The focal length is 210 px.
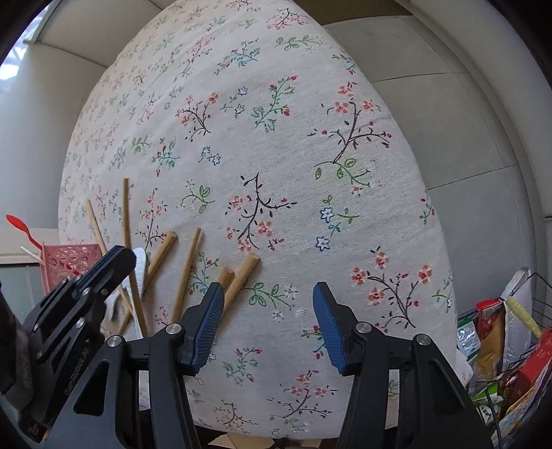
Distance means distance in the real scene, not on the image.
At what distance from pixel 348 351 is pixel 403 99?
56.6 centimetres

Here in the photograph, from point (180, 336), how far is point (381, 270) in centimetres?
11.7

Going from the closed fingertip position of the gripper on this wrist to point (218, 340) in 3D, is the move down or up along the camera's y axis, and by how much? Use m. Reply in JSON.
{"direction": "down", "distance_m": 0.057}

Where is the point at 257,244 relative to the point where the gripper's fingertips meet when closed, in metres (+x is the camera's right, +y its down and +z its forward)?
(-0.010, -0.029, 0.021)

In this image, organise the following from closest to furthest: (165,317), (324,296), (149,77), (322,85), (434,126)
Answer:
1. (324,296)
2. (322,85)
3. (165,317)
4. (149,77)
5. (434,126)

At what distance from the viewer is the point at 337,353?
0.232ft

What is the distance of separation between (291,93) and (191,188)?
114 mm

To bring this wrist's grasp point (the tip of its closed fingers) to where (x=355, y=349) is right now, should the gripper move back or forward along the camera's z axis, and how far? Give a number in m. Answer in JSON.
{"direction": "back", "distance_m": 0.061}

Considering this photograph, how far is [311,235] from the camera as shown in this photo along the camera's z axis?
136mm

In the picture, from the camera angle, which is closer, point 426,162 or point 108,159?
point 108,159

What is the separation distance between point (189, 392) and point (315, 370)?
0.161m

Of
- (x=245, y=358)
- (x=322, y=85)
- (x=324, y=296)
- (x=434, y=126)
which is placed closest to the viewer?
(x=324, y=296)

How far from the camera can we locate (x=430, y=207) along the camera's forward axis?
109 millimetres

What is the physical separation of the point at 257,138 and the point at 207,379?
0.755ft

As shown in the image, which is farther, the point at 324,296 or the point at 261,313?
the point at 261,313

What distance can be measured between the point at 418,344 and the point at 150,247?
0.751 feet

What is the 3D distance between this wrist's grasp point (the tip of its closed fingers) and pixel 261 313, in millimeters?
32

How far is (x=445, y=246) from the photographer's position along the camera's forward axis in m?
0.107

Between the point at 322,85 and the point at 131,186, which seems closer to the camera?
the point at 322,85

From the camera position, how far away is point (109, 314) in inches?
8.82

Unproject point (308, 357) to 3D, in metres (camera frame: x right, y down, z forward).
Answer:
(0.029, 0.092, 0.137)

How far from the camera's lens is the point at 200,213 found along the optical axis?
0.168 metres

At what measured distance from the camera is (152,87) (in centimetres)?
21.1

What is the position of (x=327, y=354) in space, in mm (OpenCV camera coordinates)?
(42, 88, 132)

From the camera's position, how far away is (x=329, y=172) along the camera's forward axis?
129 millimetres

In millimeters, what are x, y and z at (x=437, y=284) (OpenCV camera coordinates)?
(110, 33, 103)

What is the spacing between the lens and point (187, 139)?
175 mm
